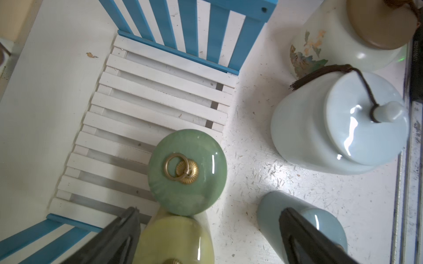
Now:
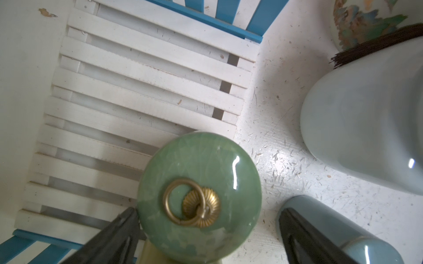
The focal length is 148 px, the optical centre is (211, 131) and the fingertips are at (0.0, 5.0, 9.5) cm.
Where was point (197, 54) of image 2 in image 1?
[194, 83]
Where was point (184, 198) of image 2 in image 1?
[177, 165]
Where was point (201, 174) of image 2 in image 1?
[187, 151]
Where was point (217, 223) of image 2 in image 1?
[197, 181]
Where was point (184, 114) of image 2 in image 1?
[183, 124]
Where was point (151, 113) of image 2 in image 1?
[158, 123]
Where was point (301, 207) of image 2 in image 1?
[275, 197]
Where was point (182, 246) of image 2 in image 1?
[174, 197]
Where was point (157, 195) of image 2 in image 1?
[161, 164]
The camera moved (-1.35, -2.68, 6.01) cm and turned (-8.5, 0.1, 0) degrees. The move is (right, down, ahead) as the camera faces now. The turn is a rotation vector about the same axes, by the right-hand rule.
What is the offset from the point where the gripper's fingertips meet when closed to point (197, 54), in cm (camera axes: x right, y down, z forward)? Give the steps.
In image 1: (194, 83)
Lens distortion: small
Without the rotation = (194, 83) rotated by (8.5, -0.1, 0) degrees = (193, 57)
Disparity in x = 193 - 197 = -4 px, too small to triangulate
Depth ≈ 17.4 cm
Right of the camera ≈ -1.6 cm
Down from the camera ≈ -8.5 cm
Offset = (right, down, depth) - fingertips = (-1.6, -8.5, 17.4) - (0.0, 5.0, 9.5) = (-1.6, -13.5, 7.9) cm
Between the fingers? no
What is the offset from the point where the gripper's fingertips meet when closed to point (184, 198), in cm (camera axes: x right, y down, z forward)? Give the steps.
In image 1: (177, 165)
Lens distortion: small
Without the rotation = (177, 165) rotated by (8.5, -0.1, 0) degrees = (177, 142)
Disparity in y = 142 - 198 = -56 px
Pixels from centre = 142 - 131 = 11 px
Depth = (focal length × move down - pixels from centre × move ahead) / disparity = (148 × (-2.68) - 11 × 6.01) / (-56) = (-396.64 - 66.11) / (-56) = -462.75 / (-56) = 8.3 cm
Right of the camera ≈ -1.5 cm
Down from the camera ≈ 3.5 cm
Offset = (right, down, depth) - fingertips = (-1.5, 3.5, 8.3) - (0.0, 5.0, 9.5) = (-1.5, -1.5, -1.2) cm
Between the fingers? no
